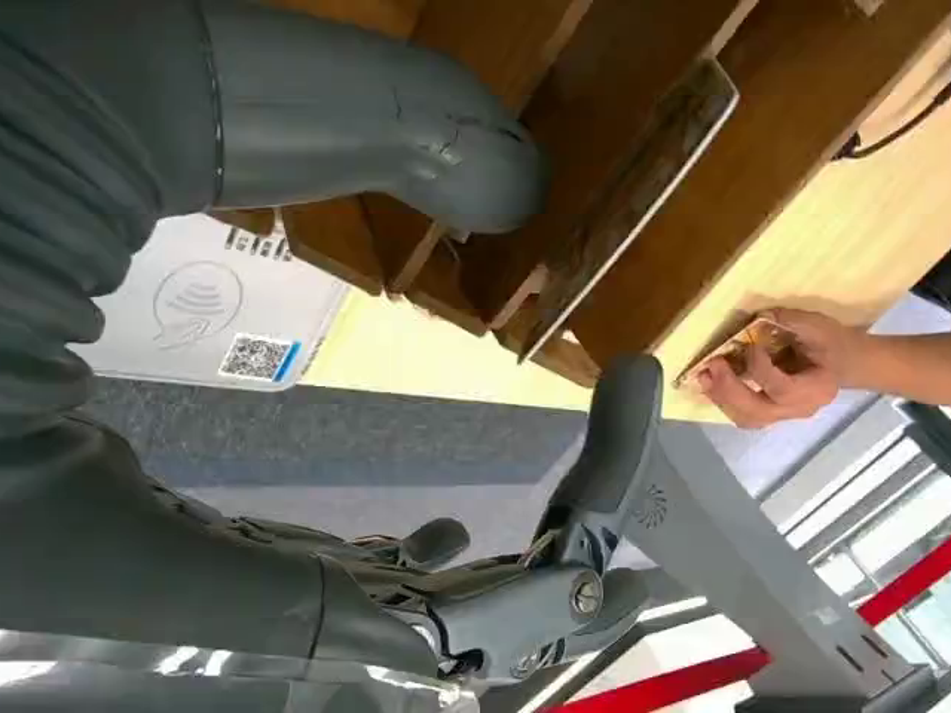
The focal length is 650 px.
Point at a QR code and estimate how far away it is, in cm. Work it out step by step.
Location: (259, 355)
Edge pixels: (227, 353), (289, 363)
Size in the image = √((289 − 227)² + (363 − 353)²) = 63 px
Physical size ≈ 2.3 cm
Distance = focal length × physical size / size in the image = 650 × 2.3 / 63 = 23.7 cm
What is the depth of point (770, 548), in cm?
123.3
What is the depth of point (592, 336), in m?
0.175
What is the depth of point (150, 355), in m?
0.229
